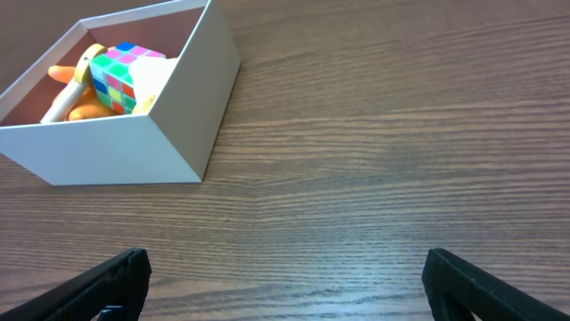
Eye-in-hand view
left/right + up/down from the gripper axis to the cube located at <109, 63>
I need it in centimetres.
The in-plane displacement from the gripper axis to the cube located at <109, 63> amounts to 17.4 centimetres left and 3.9 centimetres up.
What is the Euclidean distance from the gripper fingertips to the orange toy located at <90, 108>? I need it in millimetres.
Around 303 millimetres to the orange toy located at <90, 108>.
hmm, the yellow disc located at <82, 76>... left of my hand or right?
Left for the yellow disc located at <82, 76>.
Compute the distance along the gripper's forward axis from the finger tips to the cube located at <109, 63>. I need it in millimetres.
Estimated 227 millimetres.
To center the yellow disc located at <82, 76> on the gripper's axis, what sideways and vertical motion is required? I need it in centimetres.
The in-plane displacement from the gripper axis to the yellow disc located at <82, 76> amounts to 20.6 centimetres left and 2.7 centimetres up.
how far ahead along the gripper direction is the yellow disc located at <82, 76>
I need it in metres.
0.228 metres along the approach axis.
